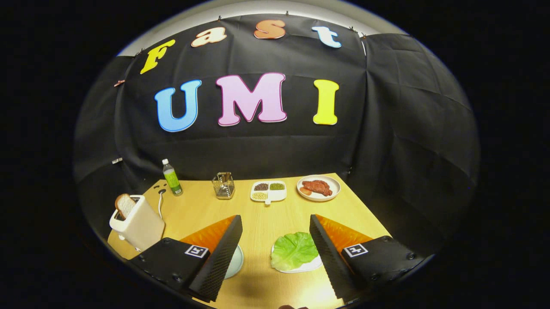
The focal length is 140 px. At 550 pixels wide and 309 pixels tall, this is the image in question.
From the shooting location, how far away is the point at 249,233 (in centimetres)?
39.8

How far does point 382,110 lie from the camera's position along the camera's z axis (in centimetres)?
68.2

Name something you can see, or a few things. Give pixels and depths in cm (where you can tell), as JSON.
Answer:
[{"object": "white toaster", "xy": [139, 225]}, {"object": "white tray", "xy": [307, 267]}, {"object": "light wooden table", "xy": [275, 214], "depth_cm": 49.6}]

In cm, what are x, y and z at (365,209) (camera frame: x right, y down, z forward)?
(34.9, 22.8, 46.3)

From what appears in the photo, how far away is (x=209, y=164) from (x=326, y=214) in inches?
27.16

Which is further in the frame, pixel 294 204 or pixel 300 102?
pixel 300 102

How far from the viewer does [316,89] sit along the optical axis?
685mm

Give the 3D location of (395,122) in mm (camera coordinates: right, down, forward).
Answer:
(716, -267, 613)

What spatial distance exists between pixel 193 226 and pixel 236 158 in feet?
1.59

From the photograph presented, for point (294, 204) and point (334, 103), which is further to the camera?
point (334, 103)

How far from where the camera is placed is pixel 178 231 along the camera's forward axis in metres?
0.35

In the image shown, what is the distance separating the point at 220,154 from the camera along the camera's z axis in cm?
74.9

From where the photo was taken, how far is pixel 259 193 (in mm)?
617

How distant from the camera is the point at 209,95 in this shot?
0.61 metres

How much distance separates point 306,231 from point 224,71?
3.002ft

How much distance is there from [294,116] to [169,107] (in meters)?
0.75

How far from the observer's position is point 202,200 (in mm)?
573

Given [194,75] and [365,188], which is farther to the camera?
[365,188]
